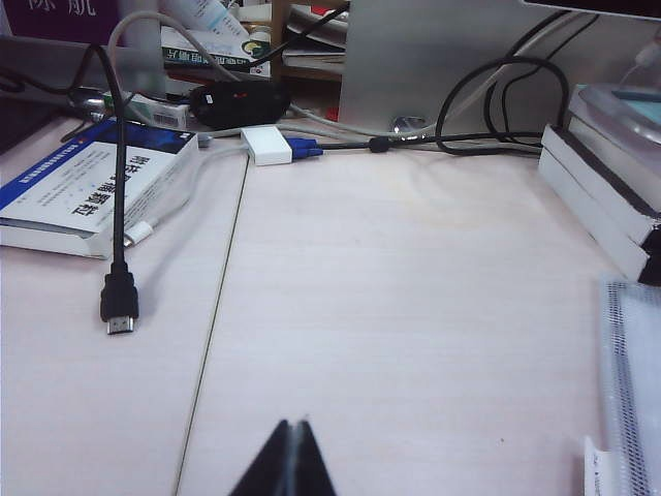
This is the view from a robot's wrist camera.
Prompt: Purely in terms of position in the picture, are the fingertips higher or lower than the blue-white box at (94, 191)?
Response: lower

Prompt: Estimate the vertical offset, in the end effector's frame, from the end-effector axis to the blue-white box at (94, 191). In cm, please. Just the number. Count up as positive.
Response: -5.4

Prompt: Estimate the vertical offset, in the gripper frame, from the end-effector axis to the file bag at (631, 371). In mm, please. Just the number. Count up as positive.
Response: -132

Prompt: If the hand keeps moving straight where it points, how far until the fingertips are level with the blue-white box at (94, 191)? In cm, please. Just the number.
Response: 26.4

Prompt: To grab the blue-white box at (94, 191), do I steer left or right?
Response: left

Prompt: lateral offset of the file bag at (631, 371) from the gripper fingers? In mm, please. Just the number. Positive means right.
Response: 192

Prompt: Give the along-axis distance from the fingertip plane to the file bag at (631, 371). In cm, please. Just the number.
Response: 16.0

